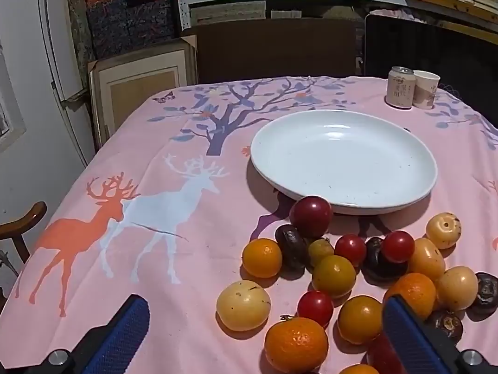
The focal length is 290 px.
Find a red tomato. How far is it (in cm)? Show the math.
Position in the image: (314, 305)
Edge pixels: (299, 299), (332, 313)
Span in pixels = √((332 − 299)² + (313 − 299)²) = 36 px
True span ≈ 2.8 cm
Depth = focal length × true span / span in pixels = 290 × 2.8 / 36 = 22.6 cm
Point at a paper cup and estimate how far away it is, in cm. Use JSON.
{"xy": [427, 81], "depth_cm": 52.5}
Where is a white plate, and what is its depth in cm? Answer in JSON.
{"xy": [362, 163], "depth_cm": 39.0}
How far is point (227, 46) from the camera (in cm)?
126.6
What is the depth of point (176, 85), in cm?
131.6
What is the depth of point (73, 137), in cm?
129.1
